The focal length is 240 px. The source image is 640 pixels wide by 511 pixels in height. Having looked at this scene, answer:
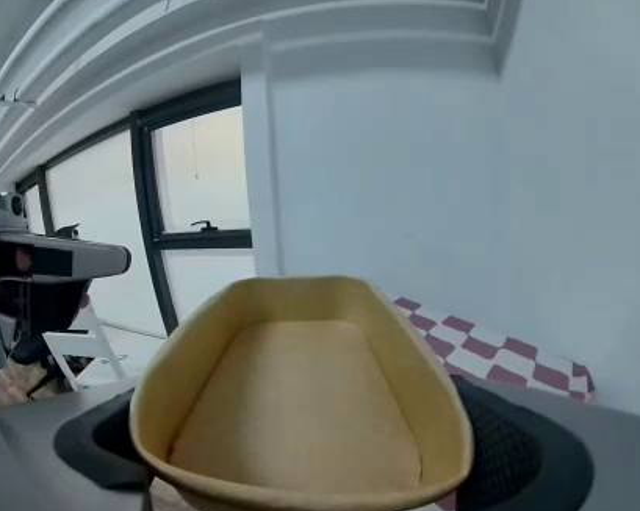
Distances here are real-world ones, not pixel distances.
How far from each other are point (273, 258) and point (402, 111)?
773mm

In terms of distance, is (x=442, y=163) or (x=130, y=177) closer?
(x=442, y=163)

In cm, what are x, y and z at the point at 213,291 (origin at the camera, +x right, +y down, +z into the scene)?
(-68.4, 23.0, 142.7)

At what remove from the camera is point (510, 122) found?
679mm

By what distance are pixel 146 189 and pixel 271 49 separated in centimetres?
112.3

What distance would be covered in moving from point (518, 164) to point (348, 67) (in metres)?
0.719

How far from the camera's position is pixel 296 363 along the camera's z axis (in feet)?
0.456

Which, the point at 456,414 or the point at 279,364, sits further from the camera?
the point at 279,364

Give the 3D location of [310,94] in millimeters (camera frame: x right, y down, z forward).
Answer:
(-32, -628, 824)

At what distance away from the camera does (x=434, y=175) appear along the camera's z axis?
833 mm

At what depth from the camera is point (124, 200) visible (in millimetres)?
1333

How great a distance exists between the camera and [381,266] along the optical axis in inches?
37.61

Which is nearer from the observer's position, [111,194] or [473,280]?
[473,280]

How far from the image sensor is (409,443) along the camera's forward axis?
0.097 meters

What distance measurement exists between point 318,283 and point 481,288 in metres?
1.016

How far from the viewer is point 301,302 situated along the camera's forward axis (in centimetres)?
17.6

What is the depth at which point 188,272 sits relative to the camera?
1.424 meters

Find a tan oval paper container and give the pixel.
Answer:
[301, 399]
